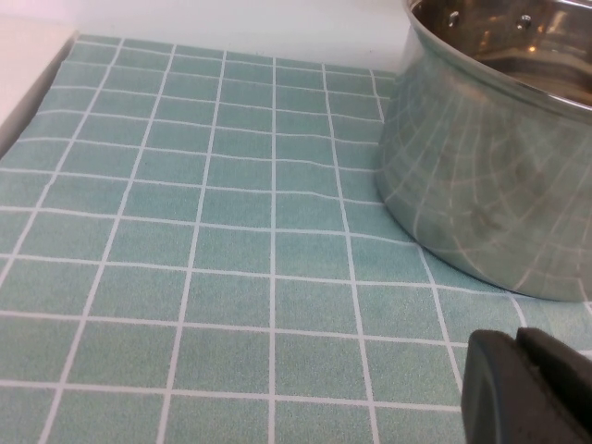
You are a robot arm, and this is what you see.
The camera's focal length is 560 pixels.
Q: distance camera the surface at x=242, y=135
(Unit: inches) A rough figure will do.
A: 18
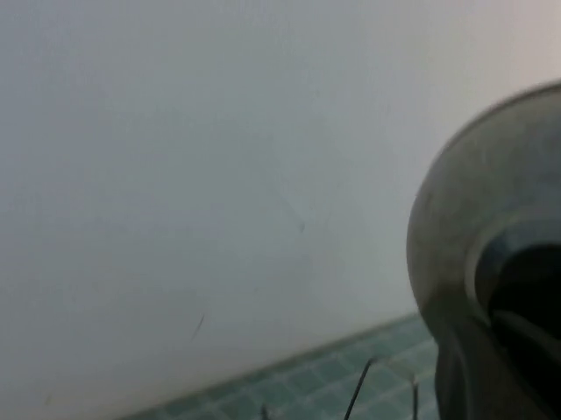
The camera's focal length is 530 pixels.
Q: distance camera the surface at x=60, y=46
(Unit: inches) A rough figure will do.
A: 14
